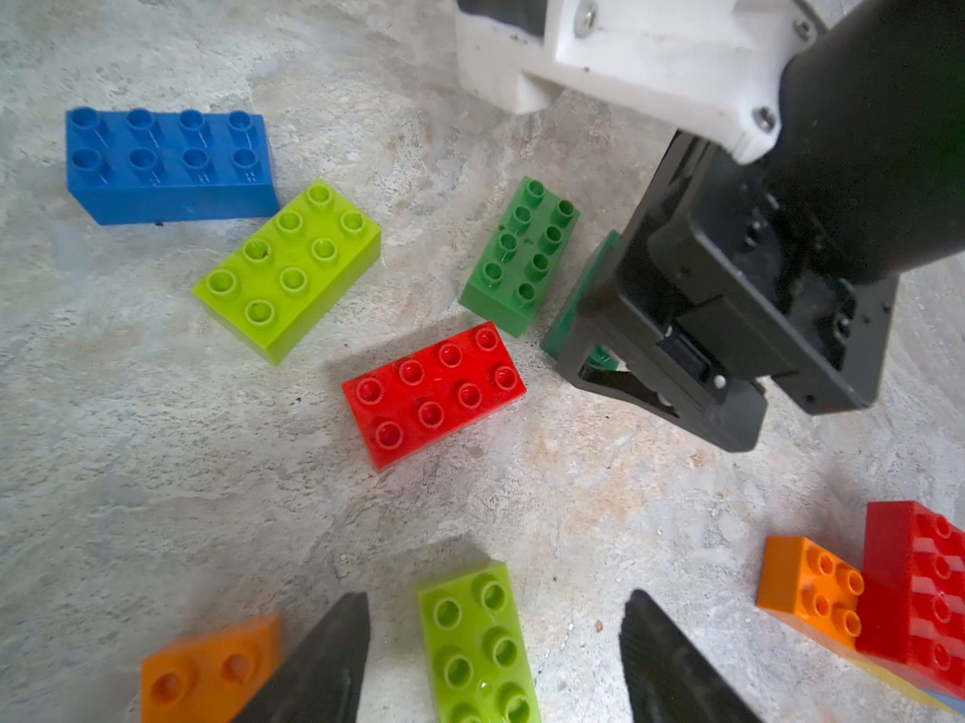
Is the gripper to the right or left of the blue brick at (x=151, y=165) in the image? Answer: right
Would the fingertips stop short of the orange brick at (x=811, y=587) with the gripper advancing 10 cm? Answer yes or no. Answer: no
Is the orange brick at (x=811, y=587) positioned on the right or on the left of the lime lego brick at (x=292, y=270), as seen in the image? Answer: right
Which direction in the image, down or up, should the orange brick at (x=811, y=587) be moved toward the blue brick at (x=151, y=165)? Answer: up
